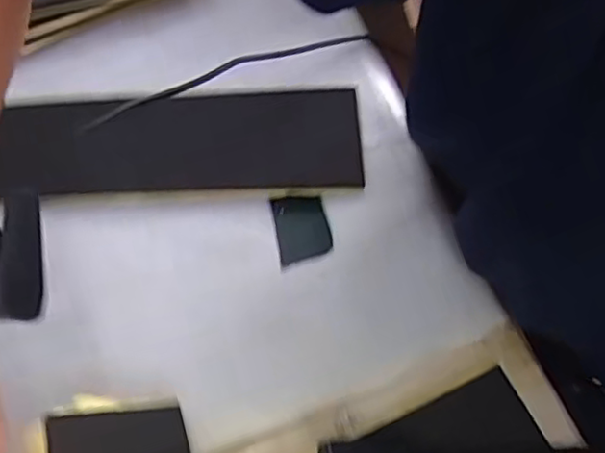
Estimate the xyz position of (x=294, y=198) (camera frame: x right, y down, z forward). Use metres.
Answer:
(-0.006, -0.021, 0.505)

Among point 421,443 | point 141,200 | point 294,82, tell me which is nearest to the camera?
point 421,443

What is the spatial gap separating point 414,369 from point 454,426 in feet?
0.147

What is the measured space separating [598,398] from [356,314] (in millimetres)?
162

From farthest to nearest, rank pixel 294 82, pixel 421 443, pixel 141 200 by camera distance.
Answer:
1. pixel 294 82
2. pixel 141 200
3. pixel 421 443

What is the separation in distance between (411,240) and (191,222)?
0.161 m

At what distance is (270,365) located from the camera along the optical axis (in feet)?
1.463

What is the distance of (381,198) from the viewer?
0.499m

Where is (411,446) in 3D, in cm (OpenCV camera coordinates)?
(6.9, 14.1, 42.0)

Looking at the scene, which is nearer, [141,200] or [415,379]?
[415,379]

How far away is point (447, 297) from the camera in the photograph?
466mm

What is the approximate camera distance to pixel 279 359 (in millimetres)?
449

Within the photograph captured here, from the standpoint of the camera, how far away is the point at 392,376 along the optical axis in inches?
17.61

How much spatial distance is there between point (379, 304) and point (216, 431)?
0.141 m

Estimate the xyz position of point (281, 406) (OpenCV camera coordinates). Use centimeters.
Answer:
(-1.4, 11.9, 43.5)

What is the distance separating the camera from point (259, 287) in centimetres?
46.8

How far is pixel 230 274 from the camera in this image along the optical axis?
469 millimetres

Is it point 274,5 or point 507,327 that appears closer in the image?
point 507,327

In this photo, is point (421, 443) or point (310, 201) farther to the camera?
point (310, 201)

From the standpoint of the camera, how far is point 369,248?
483mm

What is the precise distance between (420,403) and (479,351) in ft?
0.182

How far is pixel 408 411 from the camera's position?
1.435 feet

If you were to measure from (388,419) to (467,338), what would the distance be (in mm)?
80
